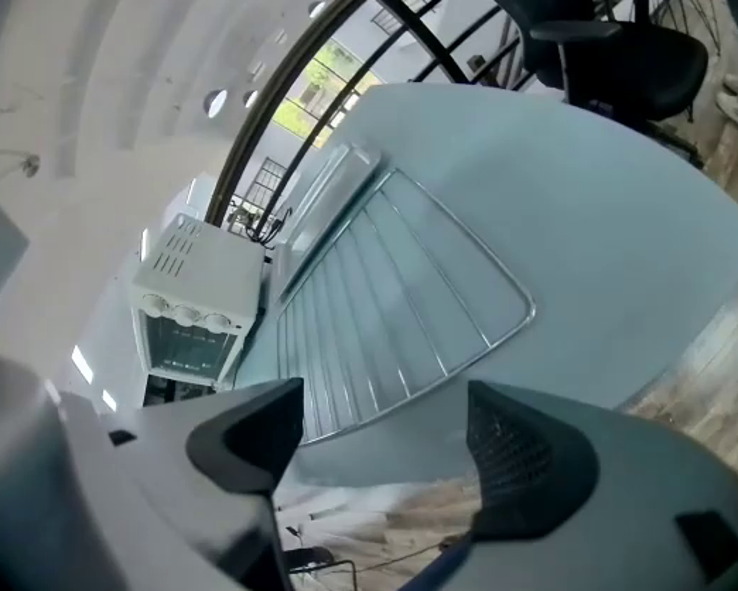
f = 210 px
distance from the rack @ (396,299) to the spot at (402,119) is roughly 267 mm
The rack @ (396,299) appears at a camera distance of 170 mm.
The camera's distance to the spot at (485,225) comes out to 126 mm.
